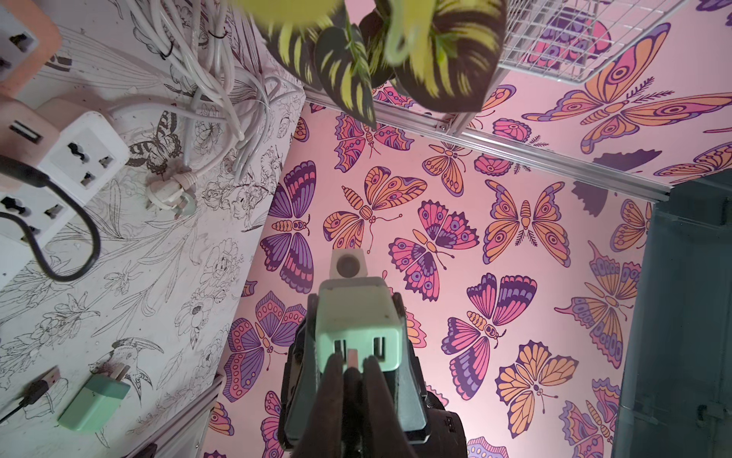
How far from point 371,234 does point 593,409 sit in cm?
64.2

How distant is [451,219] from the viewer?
2.178 ft

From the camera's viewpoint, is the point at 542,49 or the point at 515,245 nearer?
the point at 542,49

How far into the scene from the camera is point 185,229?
1.232 feet

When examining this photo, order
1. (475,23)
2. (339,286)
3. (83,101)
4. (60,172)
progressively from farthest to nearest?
(83,101) > (60,172) > (339,286) > (475,23)

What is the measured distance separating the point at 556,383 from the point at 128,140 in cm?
89.9

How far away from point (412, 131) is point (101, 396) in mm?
728

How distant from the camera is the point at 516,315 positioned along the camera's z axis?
24.79 inches

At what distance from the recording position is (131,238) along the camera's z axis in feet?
0.96

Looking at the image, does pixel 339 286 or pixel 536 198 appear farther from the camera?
pixel 536 198

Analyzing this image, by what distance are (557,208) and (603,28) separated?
0.40m

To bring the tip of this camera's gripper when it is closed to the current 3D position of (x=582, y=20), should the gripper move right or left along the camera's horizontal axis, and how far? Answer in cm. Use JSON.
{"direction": "right", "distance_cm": 32.2}

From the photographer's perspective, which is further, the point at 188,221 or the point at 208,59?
the point at 188,221

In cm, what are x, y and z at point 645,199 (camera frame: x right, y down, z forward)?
(73.8, -5.9, 64.9)

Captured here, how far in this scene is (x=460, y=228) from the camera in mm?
660

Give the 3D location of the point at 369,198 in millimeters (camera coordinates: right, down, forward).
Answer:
(41, -65, 680)

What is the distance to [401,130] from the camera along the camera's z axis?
2.292 feet

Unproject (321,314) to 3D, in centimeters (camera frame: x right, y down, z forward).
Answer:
(-1.6, 4.1, 12.6)

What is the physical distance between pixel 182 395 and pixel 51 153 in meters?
0.48

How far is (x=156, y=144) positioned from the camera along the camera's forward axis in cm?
29.1

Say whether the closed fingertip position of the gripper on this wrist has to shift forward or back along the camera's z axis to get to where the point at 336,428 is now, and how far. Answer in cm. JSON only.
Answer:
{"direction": "back", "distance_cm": 3.4}

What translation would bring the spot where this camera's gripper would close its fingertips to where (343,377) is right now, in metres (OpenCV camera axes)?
(-0.003, -0.007, -0.017)

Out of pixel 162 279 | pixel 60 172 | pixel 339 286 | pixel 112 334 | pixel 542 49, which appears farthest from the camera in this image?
pixel 542 49

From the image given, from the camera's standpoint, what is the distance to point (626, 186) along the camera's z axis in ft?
2.10

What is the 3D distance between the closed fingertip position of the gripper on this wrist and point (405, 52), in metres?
0.14

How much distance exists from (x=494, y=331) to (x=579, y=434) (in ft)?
0.91

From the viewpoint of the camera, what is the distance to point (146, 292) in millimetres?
335
